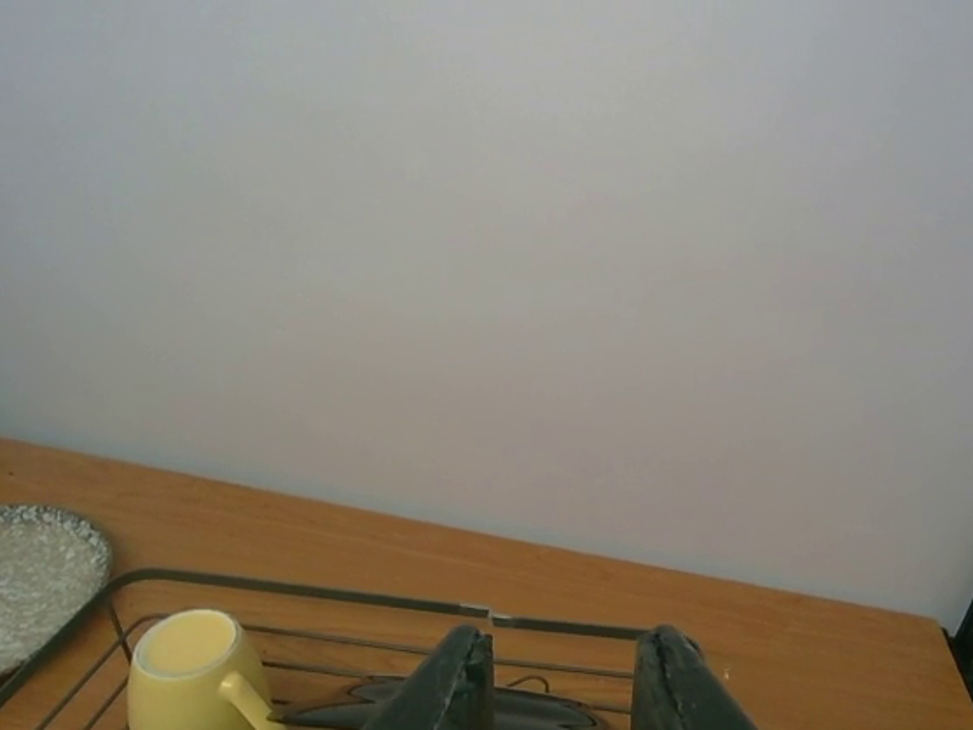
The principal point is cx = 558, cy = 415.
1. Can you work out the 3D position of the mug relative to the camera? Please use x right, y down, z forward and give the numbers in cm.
(-20.7, 16.0, 38.3)
